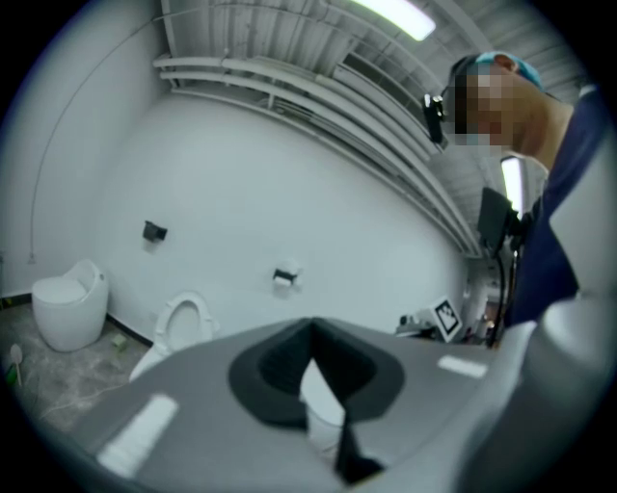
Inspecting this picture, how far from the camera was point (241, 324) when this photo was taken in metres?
1.044

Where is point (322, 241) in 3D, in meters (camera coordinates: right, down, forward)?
(0.124, -0.045, 1.312)

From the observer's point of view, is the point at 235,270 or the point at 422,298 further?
the point at 422,298

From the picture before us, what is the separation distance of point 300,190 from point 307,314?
1123mm

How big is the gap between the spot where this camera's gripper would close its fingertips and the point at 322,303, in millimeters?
1266

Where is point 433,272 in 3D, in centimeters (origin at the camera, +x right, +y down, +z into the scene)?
(203.2, 44.0, 193.7)

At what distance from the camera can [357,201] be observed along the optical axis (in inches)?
57.98

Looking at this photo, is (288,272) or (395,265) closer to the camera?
(288,272)

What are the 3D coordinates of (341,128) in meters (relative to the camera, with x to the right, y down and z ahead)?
(0.332, -1.192, 1.218)

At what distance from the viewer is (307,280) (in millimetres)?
1245

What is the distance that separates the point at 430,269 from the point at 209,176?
3046 mm

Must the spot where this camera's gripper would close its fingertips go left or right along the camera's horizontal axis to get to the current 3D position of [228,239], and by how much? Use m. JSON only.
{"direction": "left", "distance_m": 0.638}

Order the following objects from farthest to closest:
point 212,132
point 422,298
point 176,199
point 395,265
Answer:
point 422,298 > point 395,265 > point 212,132 > point 176,199

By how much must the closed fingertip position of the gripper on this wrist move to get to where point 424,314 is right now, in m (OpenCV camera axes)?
(0.182, 0.059, 0.079)

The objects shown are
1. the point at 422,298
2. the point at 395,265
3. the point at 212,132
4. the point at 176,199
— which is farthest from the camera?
the point at 422,298

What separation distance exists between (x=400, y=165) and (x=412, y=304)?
1.805 metres

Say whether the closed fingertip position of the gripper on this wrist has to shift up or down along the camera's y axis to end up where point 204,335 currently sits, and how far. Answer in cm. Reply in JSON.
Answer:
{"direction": "down", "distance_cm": 47.8}

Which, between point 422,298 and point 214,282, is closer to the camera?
point 214,282

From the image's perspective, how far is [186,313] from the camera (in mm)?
670

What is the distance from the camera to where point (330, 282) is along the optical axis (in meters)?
1.313

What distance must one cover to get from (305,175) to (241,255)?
91.5cm

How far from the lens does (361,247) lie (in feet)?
4.760

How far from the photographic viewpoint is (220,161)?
1.045 metres

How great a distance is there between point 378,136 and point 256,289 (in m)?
1.785

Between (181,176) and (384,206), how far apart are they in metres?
2.094

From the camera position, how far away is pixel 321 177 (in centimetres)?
135.0

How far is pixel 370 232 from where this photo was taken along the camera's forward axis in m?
1.505
